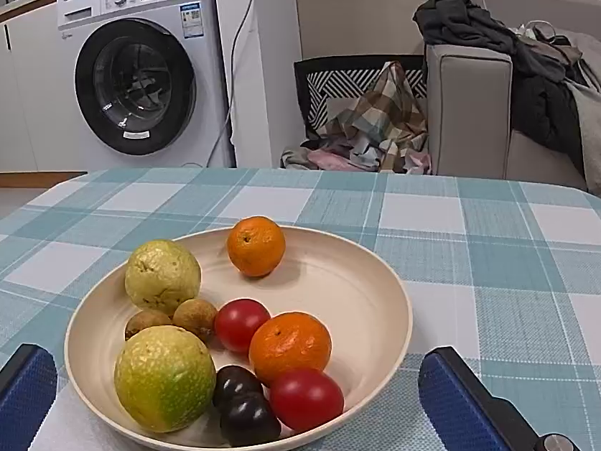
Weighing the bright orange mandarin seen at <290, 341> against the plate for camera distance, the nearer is the bright orange mandarin.
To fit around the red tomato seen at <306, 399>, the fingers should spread one inch.
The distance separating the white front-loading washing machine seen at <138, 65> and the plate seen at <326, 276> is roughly fifty-nine inches.
